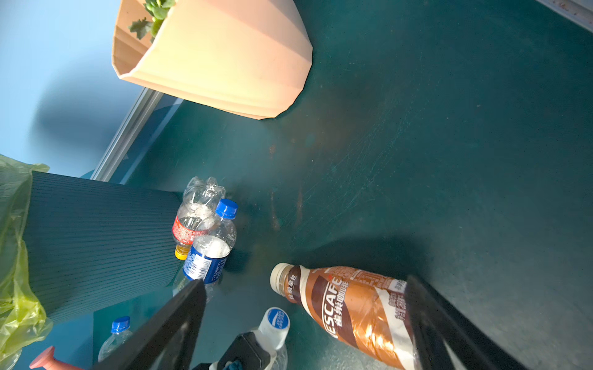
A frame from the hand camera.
A string stretched from the crumpled red-labelled bottle at pixel (192, 220) to the brown bottle at pixel (350, 307) would measure 265mm.
From where the picture was taken, the spot at pixel (514, 81) is about 176mm away.
For the crumpled red-labelled bottle at pixel (192, 220) versus the brown bottle at pixel (350, 307), the deeper object is the crumpled red-labelled bottle.
The z-distance from the camera to the spot at pixel (180, 324) is 83mm.
